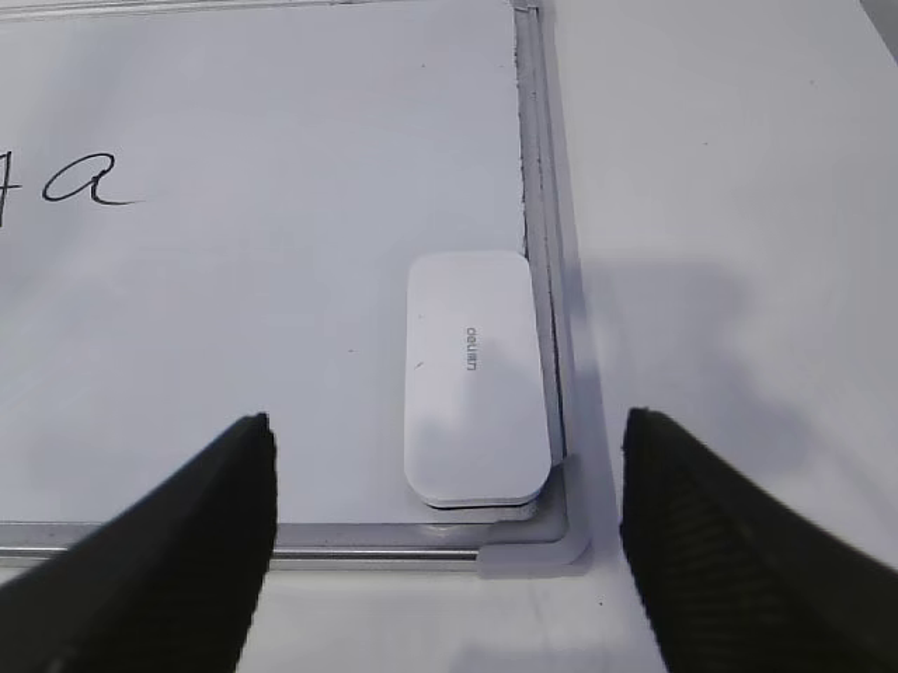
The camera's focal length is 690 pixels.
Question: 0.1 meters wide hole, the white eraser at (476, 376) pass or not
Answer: Yes.

